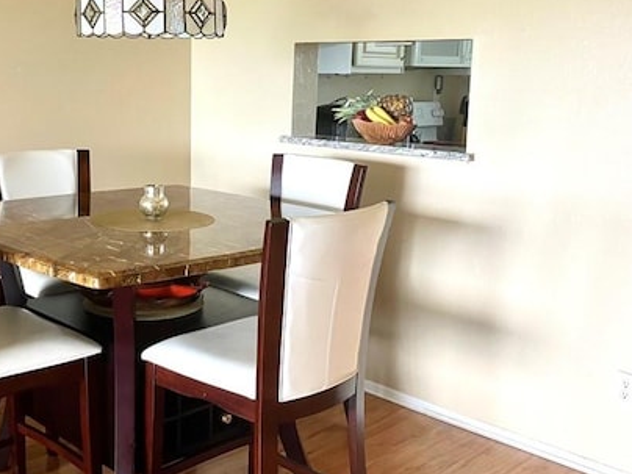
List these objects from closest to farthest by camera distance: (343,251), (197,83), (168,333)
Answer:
(343,251) < (168,333) < (197,83)

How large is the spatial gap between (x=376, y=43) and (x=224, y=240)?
56.3 inches

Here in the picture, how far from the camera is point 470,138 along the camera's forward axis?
3.02m

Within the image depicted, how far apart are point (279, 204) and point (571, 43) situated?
41.6 inches

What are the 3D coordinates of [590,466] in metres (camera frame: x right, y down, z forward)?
(0.90, 0.75, 2.89)

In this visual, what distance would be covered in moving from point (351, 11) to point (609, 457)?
1.83 meters

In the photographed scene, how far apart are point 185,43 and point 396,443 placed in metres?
2.04

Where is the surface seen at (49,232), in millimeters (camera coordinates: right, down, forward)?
(-722, -12, 2241)

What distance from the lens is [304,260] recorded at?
74.6 inches

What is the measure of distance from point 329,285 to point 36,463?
1.36 meters

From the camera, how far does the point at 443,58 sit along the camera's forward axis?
10.9ft

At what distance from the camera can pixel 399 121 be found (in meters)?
3.19

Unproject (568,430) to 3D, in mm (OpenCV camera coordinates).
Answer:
(839, 647, 2925)

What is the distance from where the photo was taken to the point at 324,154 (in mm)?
3435

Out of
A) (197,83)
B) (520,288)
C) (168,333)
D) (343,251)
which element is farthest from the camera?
(197,83)

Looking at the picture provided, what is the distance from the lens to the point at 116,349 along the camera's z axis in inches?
83.5

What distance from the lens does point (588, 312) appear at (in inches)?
111

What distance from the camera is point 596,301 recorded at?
2.79 meters

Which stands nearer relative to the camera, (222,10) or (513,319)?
(222,10)

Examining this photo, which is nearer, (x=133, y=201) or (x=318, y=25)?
(x=133, y=201)

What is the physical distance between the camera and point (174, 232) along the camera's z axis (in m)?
2.31

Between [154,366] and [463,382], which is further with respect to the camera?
[463,382]

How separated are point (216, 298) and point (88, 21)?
1.03 meters
